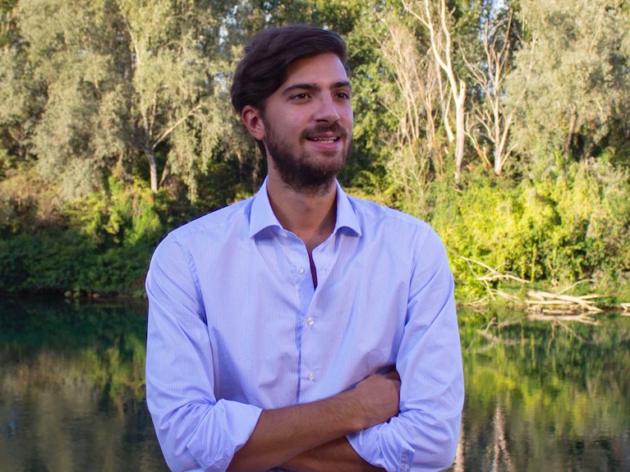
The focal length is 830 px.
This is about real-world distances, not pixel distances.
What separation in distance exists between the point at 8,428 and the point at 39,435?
55cm

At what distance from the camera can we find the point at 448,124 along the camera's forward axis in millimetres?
24433

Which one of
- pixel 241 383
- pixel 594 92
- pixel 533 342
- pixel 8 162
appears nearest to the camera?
pixel 241 383

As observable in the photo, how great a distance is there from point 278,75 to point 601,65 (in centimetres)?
2000

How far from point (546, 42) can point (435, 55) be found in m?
4.04

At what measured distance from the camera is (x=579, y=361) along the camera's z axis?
40.9 ft

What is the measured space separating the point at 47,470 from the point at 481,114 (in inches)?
772

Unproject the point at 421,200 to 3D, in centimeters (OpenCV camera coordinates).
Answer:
(291, -96, 2256)

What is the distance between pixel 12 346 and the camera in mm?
14142

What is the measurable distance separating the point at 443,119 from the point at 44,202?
11.9 meters

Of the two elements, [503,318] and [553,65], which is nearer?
[503,318]

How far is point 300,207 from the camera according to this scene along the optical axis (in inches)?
80.7

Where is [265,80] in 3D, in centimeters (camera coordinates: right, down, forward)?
(-12, -38, 201)

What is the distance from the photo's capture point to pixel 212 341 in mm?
1916

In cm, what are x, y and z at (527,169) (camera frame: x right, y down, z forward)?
(588, -184, 2292)

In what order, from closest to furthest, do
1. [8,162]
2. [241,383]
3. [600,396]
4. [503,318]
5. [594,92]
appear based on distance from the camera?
[241,383] → [600,396] → [503,318] → [594,92] → [8,162]

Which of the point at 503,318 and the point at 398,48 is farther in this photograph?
the point at 398,48

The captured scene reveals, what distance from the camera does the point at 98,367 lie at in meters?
12.4

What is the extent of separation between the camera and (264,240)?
1983 millimetres

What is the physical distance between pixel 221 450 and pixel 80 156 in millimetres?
21372

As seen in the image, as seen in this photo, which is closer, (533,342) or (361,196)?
(533,342)

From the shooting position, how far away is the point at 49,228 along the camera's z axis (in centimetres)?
2319

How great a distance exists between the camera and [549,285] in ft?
60.1
